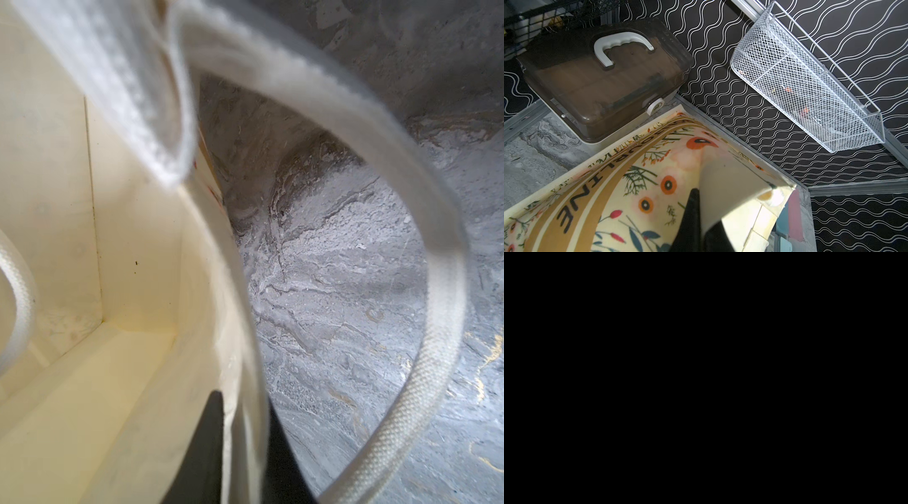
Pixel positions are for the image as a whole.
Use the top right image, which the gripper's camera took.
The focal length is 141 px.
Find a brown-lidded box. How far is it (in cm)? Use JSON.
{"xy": [602, 82], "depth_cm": 26.6}
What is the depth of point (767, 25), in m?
0.253
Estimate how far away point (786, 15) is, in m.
0.333
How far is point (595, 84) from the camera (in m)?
0.258
